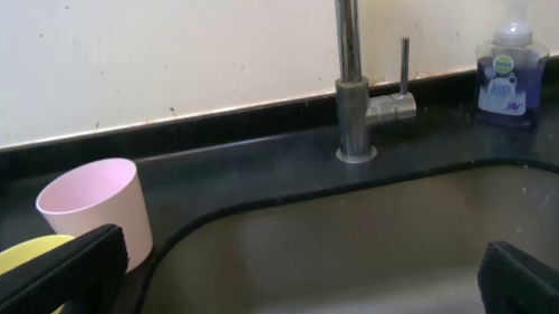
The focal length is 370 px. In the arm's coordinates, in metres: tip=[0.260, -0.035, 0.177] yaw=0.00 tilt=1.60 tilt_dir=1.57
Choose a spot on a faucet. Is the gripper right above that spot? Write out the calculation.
Faucet: pixel (345, 43)
Going straight down, the gripper lands: below the picture
Offset right in the picture: about 0.035 m
Offset up in the picture: about 0.319 m
Picture right, in the arm's axes = (cos(yaw), sin(yaw)) = (cos(0.00), sin(0.00)) = (1.000, 0.000)
Picture up, in the arm's axes = (-sin(yaw), cos(yaw)) = (0.000, 1.000)
Move = offset right * picture right + offset up * picture up = 0.035 * (1.000, 0.000) + 0.319 * (0.000, 1.000) = (0.035, 0.319) m
Target = tip + move = (0.260, -0.035) + (0.035, 0.319) = (0.295, 0.284) m
Distance to move = sqrt(0.035^2 + 0.319^2) = 0.321 m
Lined up (within 0.02 m)? 0.321 >= 0.02, so no
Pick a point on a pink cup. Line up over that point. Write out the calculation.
Pink cup: pixel (98, 211)
Going straight down, the gripper lands: below the picture
Offset right in the picture: about -0.180 m
Offset up in the picture: about 0.147 m
Picture right, in the arm's axes = (cos(yaw), sin(yaw)) = (cos(0.00), sin(0.00)) = (1.000, 0.000)
Picture up, in the arm's axes = (-sin(yaw), cos(yaw)) = (0.000, 1.000)
Move = offset right * picture right + offset up * picture up = -0.180 * (1.000, 0.000) + 0.147 * (0.000, 1.000) = (-0.180, 0.147) m
Target = tip + move = (0.260, -0.035) + (-0.180, 0.147) = (0.080, 0.112) m
Distance to move = sqrt((-0.180)^2 + 0.147^2) = 0.232 m
Lined up before moving (within 0.02 m)? 0.232 >= 0.02, so no
